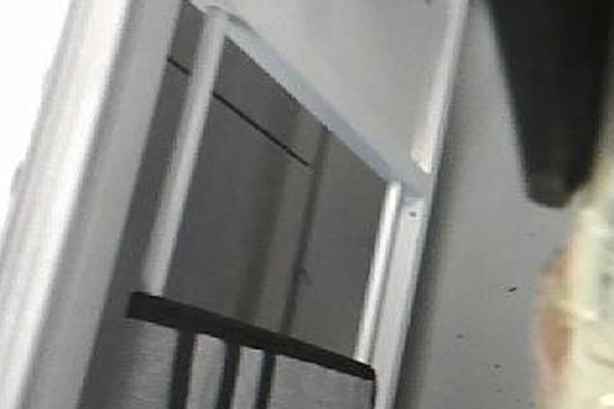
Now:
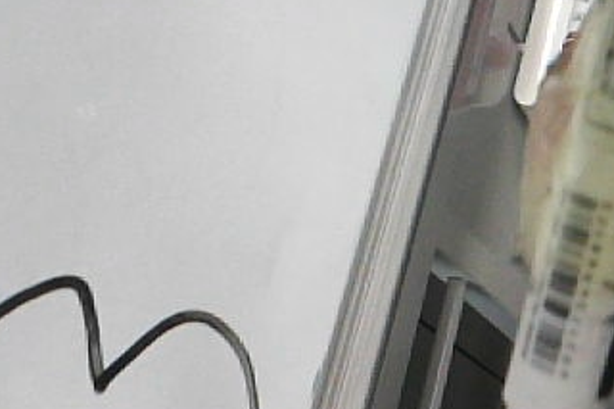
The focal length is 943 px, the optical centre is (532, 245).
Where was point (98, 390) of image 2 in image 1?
out of view
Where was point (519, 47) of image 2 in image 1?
out of view
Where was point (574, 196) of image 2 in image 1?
moved
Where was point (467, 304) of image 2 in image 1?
[228, 39]
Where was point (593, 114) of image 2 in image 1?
moved
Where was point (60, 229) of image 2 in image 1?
out of view
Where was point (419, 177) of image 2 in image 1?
out of view
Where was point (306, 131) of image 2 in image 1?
out of view
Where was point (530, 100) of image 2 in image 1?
out of view
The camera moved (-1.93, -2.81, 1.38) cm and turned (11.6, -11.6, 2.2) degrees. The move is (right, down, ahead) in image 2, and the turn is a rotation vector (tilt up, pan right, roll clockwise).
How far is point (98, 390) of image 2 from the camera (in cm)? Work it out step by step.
Same point in image 1: out of view, so can't triangulate
Estimated depth ≈ 27.9 cm
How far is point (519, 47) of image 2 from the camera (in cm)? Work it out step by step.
Same point in image 1: out of view, so can't triangulate
Estimated depth ≈ 53.3 cm
